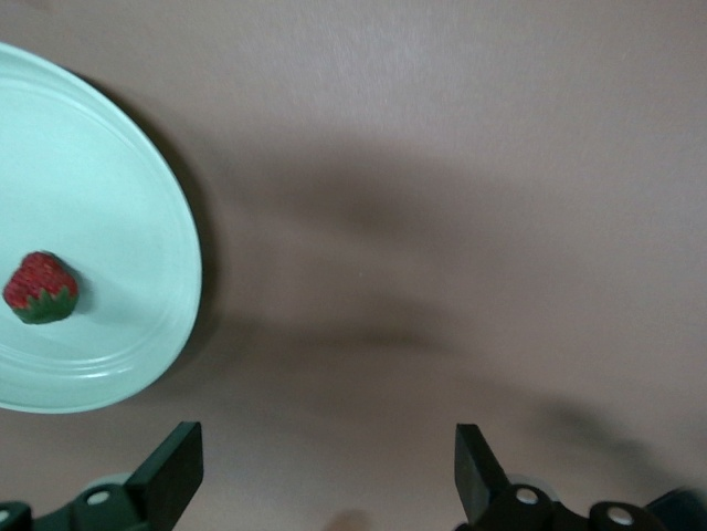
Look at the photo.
Work out how far the pale mint plate at (122, 220) is from the camera's viewpoint. (Unit: centimetres) Round it.
=> 23 cm
Point (677, 455) and point (650, 226): which one is nearer to the camera?
=> Point (650, 226)
Would you say point (537, 189) sits under 12 cm away from the camera?
=> Nope
am i right that point (111, 63) is further from camera than point (415, 363)
=> Nope
